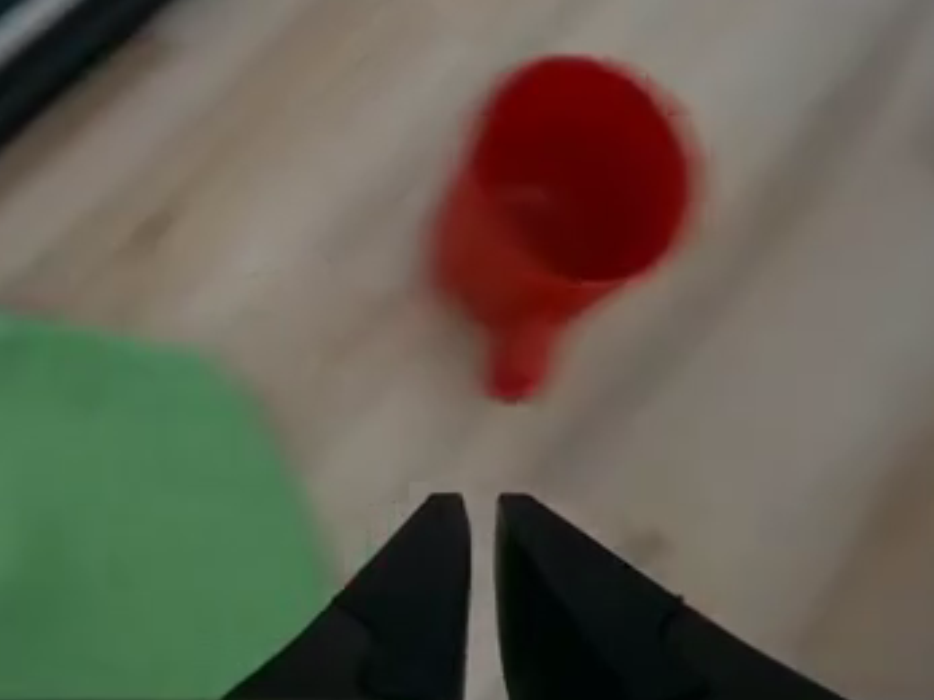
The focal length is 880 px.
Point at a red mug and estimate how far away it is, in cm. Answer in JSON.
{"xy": [574, 192], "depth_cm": 37.0}
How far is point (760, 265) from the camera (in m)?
0.409
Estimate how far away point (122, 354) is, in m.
0.334
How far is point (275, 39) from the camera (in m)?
0.385
